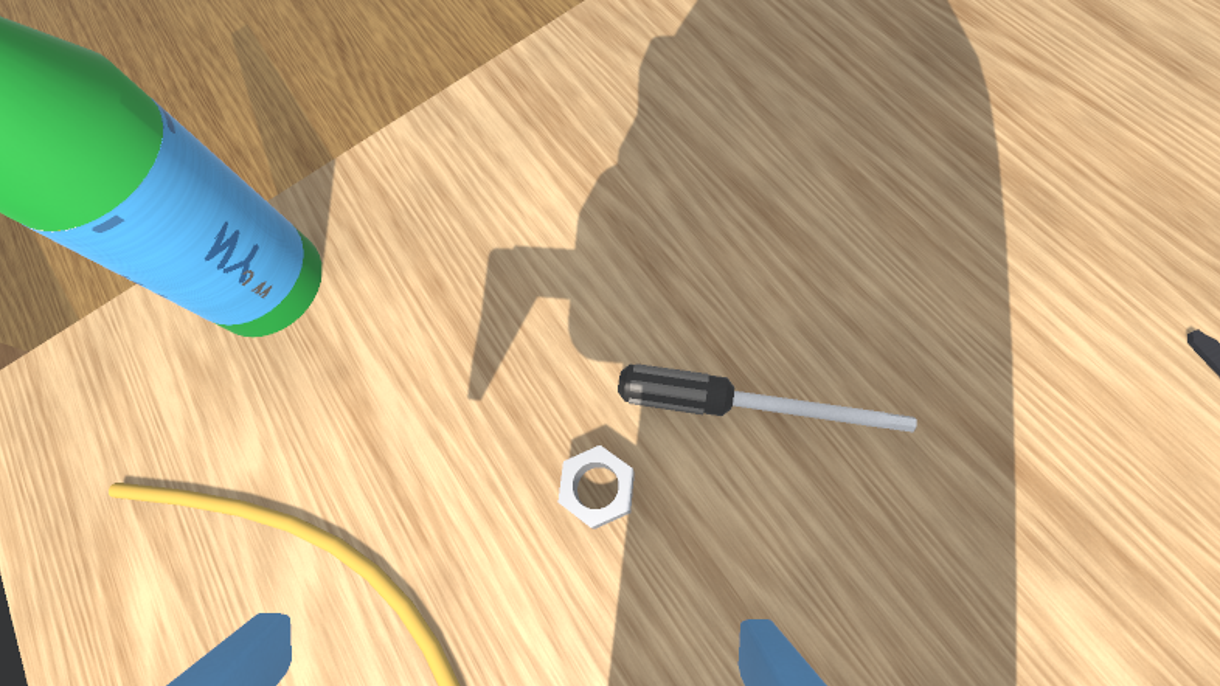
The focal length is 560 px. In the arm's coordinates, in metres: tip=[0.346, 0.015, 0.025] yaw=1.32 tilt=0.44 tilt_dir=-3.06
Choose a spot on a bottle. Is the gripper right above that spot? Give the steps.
Bottle: pixel (104, 171)
Where the gripper would land: (579, 601)
Error right in the picture ~ -0.129 m
Error up in the picture ~ 0.121 m
Picture right, in the arm's axes = (cos(yaw), sin(yaw)) = (cos(1.32), sin(1.32)) = (0.248, 0.969)
Picture up, in the arm's axes = (-sin(yaw), cos(yaw)) = (-0.969, 0.248)
Move = error right * picture right + error up * picture up = -0.129 * (0.248, 0.969) + 0.121 * (-0.969, 0.248) = (-0.149, -0.095) m
Target = tip + move = (0.346, 0.015) + (-0.149, -0.095) = (0.197, -0.080) m
Distance to move = sqrt((-0.149)**2 + (-0.095)**2) = 0.177 m
Lined up (within 0.02 m)? 0.177 >= 0.02, so no
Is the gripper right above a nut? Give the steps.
Nut: pixel (576, 474)
Where the gripper would land: (579, 601)
Error right in the picture ~ -0.001 m
Error up in the picture ~ 0.044 m
Picture right, in the arm's axes = (cos(yaw), sin(yaw)) = (cos(1.32), sin(1.32)) = (0.248, 0.969)
Picture up, in the arm's axes = (-sin(yaw), cos(yaw)) = (-0.969, 0.248)
Move = error right * picture right + error up * picture up = -0.001 * (0.248, 0.969) + 0.044 * (-0.969, 0.248) = (-0.043, 0.010) m
Target = tip + move = (0.346, 0.015) + (-0.043, 0.010) = (0.303, 0.025) m
Distance to move = sqrt((-0.043)**2 + 0.010**2) = 0.044 m
Lined up (within 0.02 m)? 0.044 >= 0.02, so no
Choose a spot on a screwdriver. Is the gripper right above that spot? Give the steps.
Screwdriver: pixel (722, 396)
Where the gripper would land: (579, 601)
Error right in the picture ~ 0.053 m
Error up in the picture ~ 0.072 m
Picture right, in the arm's axes = (cos(yaw), sin(yaw)) = (cos(1.32), sin(1.32)) = (0.248, 0.969)
Picture up, in the arm's axes = (-sin(yaw), cos(yaw)) = (-0.969, 0.248)
Move = error right * picture right + error up * picture up = 0.053 * (0.248, 0.969) + 0.072 * (-0.969, 0.248) = (-0.057, 0.069) m
Target = tip + move = (0.346, 0.015) + (-0.057, 0.069) = (0.289, 0.084) m
Distance to move = sqrt((-0.057)**2 + 0.069**2) = 0.089 m
Lined up (within 0.02 m)? 0.089 >= 0.02, so no
